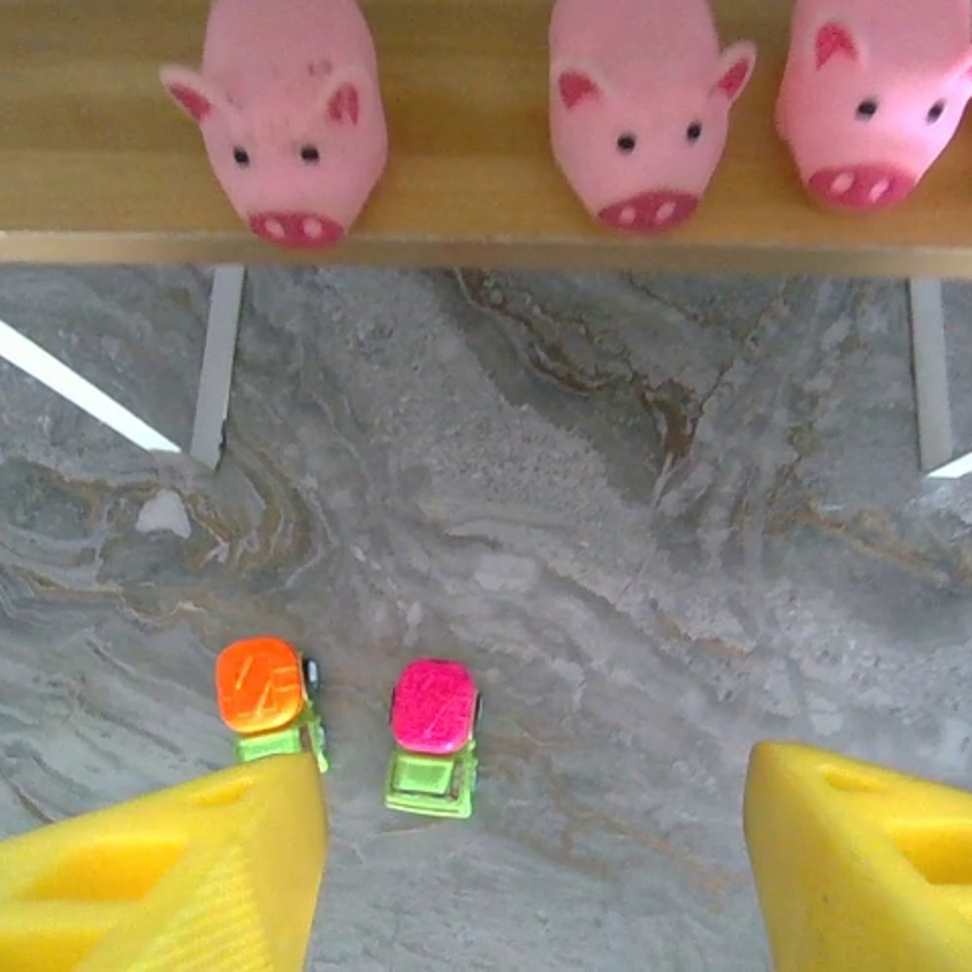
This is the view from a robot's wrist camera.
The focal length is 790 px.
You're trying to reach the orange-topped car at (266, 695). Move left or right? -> Left
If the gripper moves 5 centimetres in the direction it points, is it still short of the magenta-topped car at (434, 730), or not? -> Yes
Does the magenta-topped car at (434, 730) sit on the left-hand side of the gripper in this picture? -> Yes
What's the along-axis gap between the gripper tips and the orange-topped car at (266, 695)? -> 13.1 centimetres
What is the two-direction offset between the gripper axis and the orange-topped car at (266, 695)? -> 8.4 centimetres left, 9.6 centimetres down
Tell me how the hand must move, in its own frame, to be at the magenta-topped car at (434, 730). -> 3.0 centimetres left, 10.5 centimetres down, 12.5 centimetres forward
